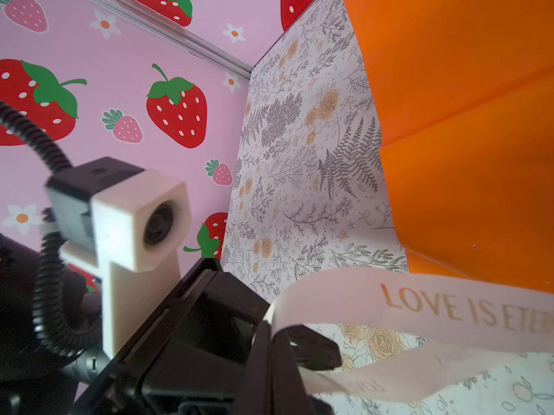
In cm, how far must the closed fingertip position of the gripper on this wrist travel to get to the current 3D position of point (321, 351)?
4.0

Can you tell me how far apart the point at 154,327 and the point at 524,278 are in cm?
20.8

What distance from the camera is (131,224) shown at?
0.267ft

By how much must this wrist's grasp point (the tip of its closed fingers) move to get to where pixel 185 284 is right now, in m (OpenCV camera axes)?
(-0.055, -0.002, 0.052)

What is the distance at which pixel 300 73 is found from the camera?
46.5cm

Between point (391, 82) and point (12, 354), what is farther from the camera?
point (391, 82)

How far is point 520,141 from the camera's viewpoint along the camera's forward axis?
0.141 m

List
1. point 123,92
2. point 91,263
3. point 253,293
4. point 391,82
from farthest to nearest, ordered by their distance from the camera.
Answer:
point 123,92 > point 391,82 > point 253,293 > point 91,263

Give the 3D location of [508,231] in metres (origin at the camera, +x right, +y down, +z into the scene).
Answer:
(0.136, 0.013, 0.141)

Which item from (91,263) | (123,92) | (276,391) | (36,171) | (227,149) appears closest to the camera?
(276,391)

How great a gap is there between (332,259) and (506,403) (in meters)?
0.181

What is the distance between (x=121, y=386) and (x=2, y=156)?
0.646 m

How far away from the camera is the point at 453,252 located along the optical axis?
0.156 meters

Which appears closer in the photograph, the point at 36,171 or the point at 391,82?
the point at 391,82

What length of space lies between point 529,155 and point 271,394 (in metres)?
0.182

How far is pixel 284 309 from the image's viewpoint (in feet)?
0.312

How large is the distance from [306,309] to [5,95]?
0.742 m

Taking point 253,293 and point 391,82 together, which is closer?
point 253,293

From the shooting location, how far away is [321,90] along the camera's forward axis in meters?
0.395

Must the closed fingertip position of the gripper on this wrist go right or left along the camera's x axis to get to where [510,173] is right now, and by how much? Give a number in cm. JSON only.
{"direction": "right", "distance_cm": 14.2}

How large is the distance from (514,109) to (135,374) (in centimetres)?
24.8

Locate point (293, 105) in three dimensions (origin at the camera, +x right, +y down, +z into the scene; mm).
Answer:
(33, -191, 464)

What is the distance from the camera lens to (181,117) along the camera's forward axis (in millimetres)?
667

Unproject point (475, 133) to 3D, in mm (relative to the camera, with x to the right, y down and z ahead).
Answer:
(131, -46, 156)

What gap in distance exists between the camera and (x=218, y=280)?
0.146 metres

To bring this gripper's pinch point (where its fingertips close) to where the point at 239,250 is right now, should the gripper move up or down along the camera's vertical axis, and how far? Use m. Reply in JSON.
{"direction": "down", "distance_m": 0.048}

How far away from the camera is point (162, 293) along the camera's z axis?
134 millimetres
